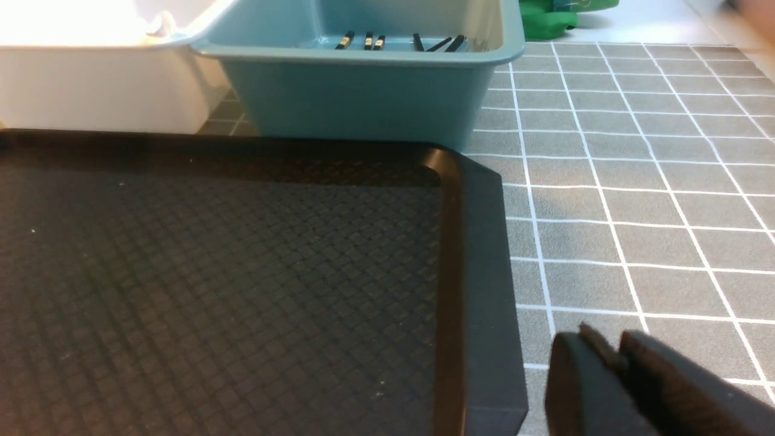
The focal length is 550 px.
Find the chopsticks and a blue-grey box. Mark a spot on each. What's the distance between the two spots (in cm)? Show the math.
Chopsticks: at (369, 40), depth ~ 61.5 cm
Blue-grey box: at (363, 97), depth ~ 39.0 cm
Offset in the image plane ~ 11.6 cm
Depth offset = 61.5 - 39.0 = 22.5 cm
Straight-line distance = sqrt(offset in the image plane**2 + depth offset**2) = sqrt(11.6**2 + 22.5**2) = 25.3 cm
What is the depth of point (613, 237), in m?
0.366
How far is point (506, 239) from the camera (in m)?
0.314
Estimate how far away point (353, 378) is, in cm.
27.4
